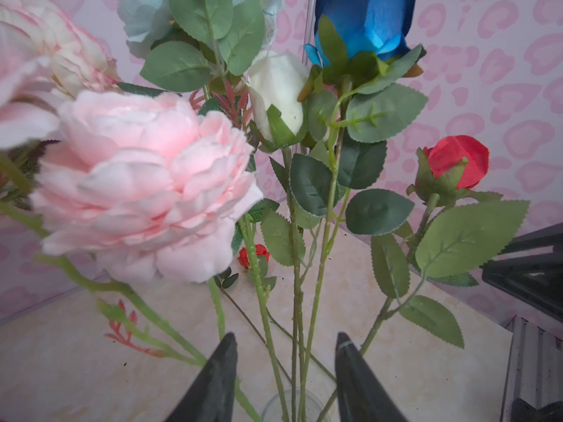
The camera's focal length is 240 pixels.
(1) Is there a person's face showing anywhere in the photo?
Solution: No, there isn't.
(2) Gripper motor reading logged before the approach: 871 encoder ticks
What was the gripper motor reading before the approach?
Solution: 871 encoder ticks
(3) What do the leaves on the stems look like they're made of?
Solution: Fabric or plastic
(4) Give an estimate of the distance between the white bud located at (276, 95) and the big pink peony located at (145, 183). Reply in plain English.
Solution: It comes to 112 mm.
(5) camera to the white bud located at (276, 95) distance pls
Reply in plain English.
Solution: 152 mm or so.
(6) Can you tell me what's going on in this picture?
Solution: A gripper is reaching toward a group of artificial-looking flowers standing in a clear container, with a pink patterned wall behind them.
(7) depth of the surface at (507, 366)
Reply in plain English.
Solution: Estimated at 464 mm.
(8) What's the z-distance of the big pink peony located at (145, 183) from the camera? Reply in plain English.
Solution: The camera is 66 mm from the big pink peony located at (145, 183).
